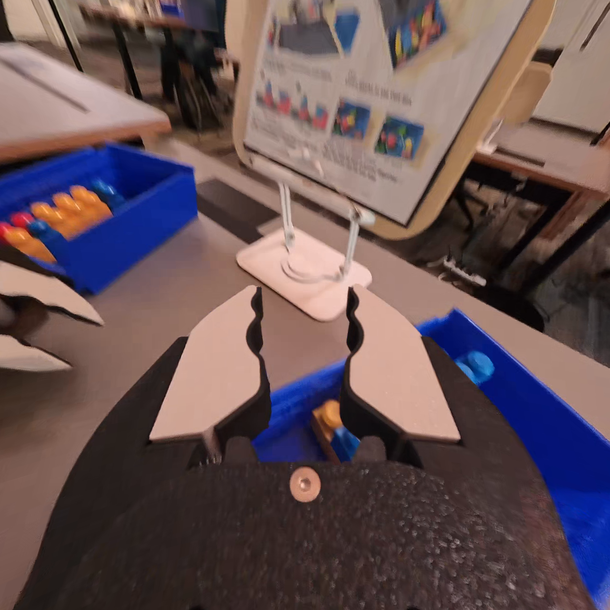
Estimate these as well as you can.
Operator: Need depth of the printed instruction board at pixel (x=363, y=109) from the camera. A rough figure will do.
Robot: about 28 centimeters
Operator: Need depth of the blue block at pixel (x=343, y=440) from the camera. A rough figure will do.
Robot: about 23 centimeters
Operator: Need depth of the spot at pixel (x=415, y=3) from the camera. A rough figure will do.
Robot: about 24 centimeters
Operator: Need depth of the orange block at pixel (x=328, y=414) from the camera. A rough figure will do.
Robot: about 26 centimeters
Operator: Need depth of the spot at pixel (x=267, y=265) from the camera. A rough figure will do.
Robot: about 48 centimeters
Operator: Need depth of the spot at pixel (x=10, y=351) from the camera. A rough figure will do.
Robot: about 20 centimeters
